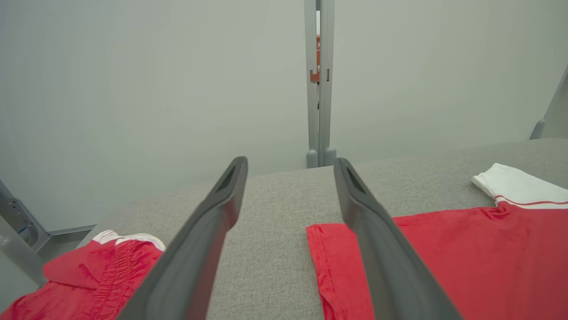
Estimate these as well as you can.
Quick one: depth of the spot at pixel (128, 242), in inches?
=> 9.2 inches.
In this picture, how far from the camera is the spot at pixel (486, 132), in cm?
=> 82.4 centimeters.
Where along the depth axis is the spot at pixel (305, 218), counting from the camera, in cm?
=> 30.5 centimeters.
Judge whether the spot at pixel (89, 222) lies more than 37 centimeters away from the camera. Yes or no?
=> Yes.
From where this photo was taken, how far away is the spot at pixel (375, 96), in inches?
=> 27.0 inches.
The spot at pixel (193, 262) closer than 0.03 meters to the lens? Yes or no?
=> No.
